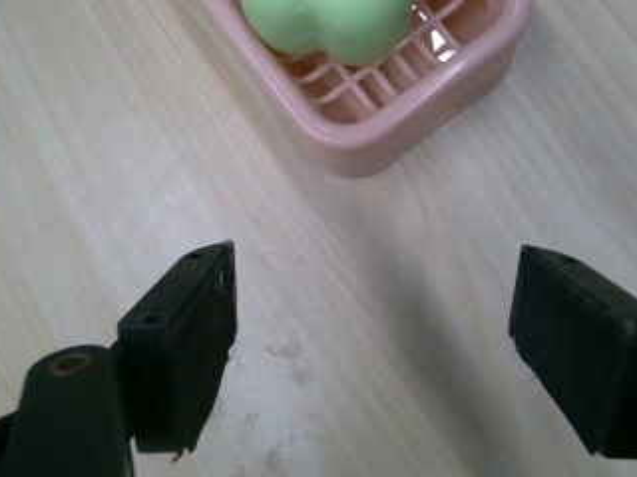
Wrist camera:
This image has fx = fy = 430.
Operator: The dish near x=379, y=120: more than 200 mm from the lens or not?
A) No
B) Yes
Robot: A)
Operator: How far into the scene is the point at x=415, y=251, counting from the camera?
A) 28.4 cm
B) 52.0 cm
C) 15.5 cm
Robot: C)
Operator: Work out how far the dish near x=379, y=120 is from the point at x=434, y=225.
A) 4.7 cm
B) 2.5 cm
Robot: A)
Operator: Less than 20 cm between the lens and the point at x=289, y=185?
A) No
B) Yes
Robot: B)
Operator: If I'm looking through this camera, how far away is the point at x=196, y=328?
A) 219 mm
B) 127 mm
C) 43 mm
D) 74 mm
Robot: D)
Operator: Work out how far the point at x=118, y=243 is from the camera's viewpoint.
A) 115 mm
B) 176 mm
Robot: B)
